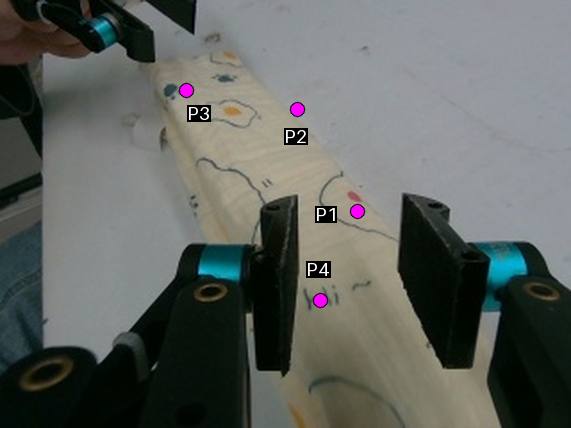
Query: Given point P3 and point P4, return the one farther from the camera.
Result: point P3
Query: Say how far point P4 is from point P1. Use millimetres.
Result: about 47 millimetres
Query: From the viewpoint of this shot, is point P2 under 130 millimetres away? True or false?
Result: false
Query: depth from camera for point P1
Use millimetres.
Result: about 175 millimetres
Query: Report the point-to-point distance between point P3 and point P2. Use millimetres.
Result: about 73 millimetres
